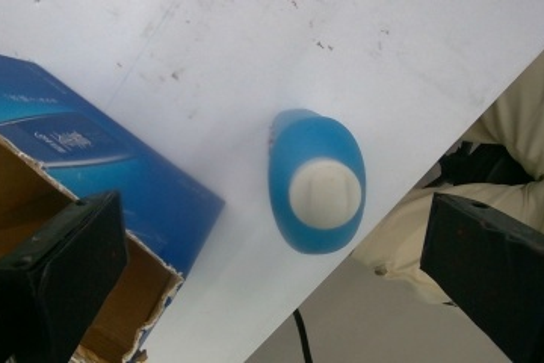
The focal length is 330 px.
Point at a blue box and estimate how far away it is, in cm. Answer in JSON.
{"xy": [24, 150], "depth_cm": 18.7}
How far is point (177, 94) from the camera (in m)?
0.33
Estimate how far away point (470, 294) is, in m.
0.08
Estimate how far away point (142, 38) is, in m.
0.33
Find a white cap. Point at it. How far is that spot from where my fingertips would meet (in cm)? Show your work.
Where the fingertips would meet: pixel (268, 203), depth ≈ 11.4 cm
White cap: pixel (325, 191), depth ≈ 14.3 cm
Ahead = object depth - fingertip depth = 14.3 - 11.4 = 2.9 cm
Right of the fingertips ≈ 2.7 cm
Down from the fingertips ≈ -0.3 cm
Total distance = √(ahead² + right² + down²) = √(2.9² + 2.7² + (-0.3)²) = 4.0 cm
